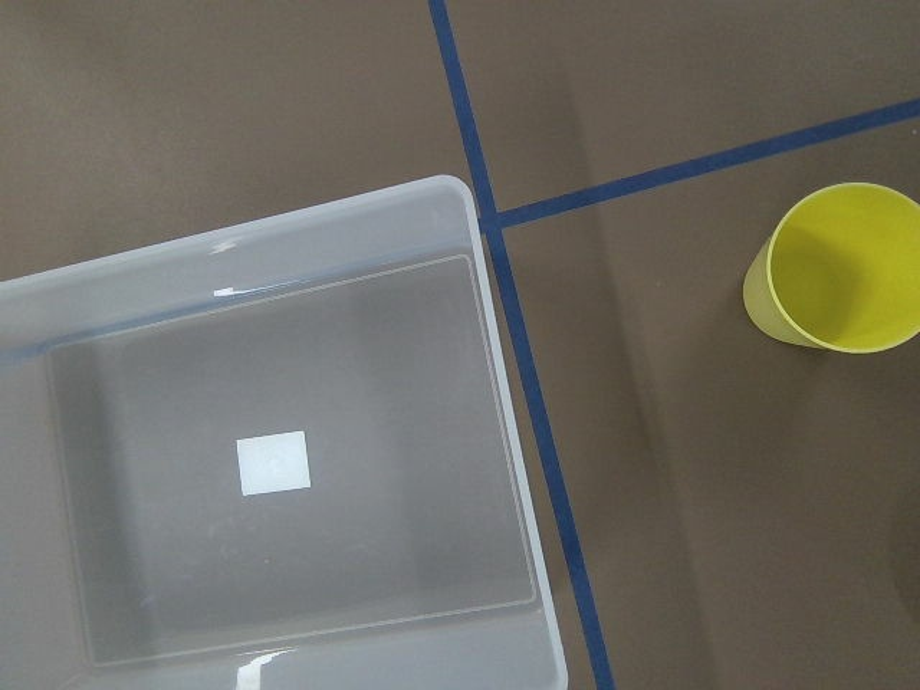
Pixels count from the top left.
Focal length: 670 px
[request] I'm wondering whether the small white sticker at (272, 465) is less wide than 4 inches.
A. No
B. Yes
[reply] B. Yes
